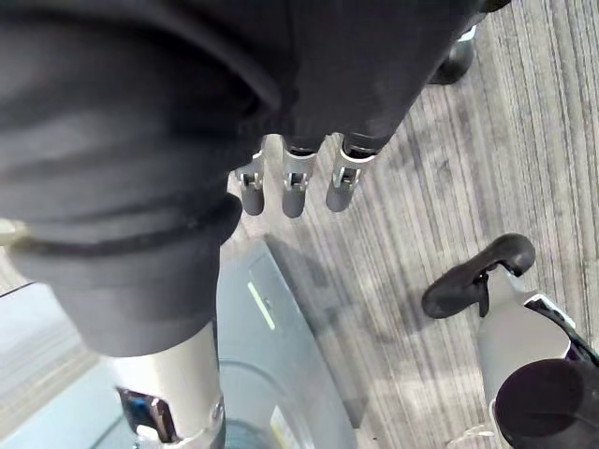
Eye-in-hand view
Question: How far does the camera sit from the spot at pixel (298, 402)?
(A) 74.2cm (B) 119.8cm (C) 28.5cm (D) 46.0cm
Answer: D

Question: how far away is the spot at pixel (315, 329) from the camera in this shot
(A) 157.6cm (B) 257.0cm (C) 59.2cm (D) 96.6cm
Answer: C

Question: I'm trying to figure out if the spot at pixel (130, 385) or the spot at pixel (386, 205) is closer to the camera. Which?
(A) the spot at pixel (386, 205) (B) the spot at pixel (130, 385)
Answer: B

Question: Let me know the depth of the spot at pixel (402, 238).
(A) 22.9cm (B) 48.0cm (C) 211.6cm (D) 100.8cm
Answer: B

